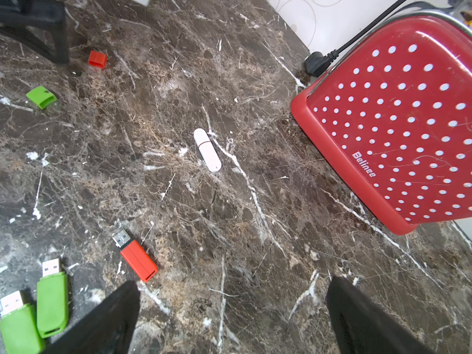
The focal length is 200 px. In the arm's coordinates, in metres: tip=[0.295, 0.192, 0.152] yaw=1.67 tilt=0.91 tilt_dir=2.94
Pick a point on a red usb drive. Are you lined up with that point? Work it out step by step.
Red usb drive: pixel (132, 252)
Going straight down, the gripper lands at: (189, 274)
Error right in the image ~ -0.059 m
Error up in the image ~ 0.019 m
Image right, in the arm's axes = (cos(yaw), sin(yaw)) = (cos(1.67), sin(1.67)) = (-0.099, 0.995)
Image up, in the arm's axes = (-sin(yaw), cos(yaw)) = (-0.995, -0.099)
Move = error right * image right + error up * image up = -0.059 * (-0.099, 0.995) + 0.019 * (-0.995, -0.099) = (-0.013, -0.061) m
Target = tip + move = (0.295, 0.192) + (-0.013, -0.061) = (0.282, 0.131) m
Length of the move = sqrt((-0.013)**2 + (-0.061)**2) = 0.062 m
Lined up (within 0.02 m)? 0.062 >= 0.02, so no
